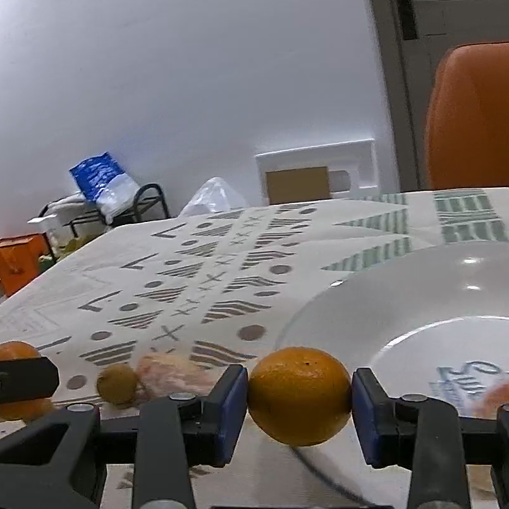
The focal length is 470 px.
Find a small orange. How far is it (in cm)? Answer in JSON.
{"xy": [297, 398], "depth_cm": 12.4}
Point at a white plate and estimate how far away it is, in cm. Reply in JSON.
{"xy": [441, 324], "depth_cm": 27.5}
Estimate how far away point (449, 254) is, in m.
0.29
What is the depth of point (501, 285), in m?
0.27
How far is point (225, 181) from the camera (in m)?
1.79
